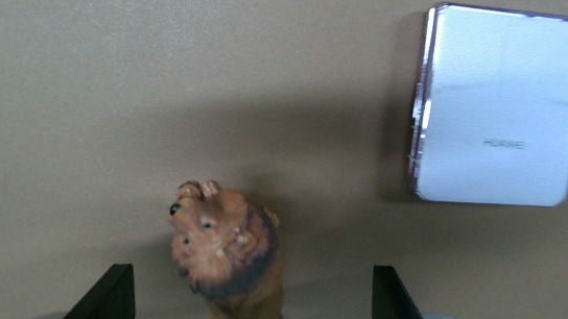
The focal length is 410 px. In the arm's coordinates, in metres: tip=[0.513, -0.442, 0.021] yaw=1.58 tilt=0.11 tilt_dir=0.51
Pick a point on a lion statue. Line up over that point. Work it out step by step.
Lion statue: pixel (231, 263)
Spot straight below the gripper: (254, 275)
Offset right in the image: about -0.006 m
Offset up in the image: about 0.027 m
Image right, in the arm's axes = (cos(yaw), sin(yaw)) = (cos(1.58), sin(1.58)) = (-0.009, 1.000)
Image up, in the arm's axes = (-sin(yaw), cos(yaw)) = (-1.000, -0.009)
Move = offset right * image right + offset up * image up = -0.006 * (-0.009, 1.000) + 0.027 * (-1.000, -0.009) = (-0.027, -0.006) m
Target = tip + move = (0.513, -0.442) + (-0.027, -0.006) = (0.486, -0.448) m
Length of the move = sqrt((-0.027)^2 + (-0.006)^2) = 0.028 m
Lined up already (within 0.02 m)? 0.028 >= 0.02, so no
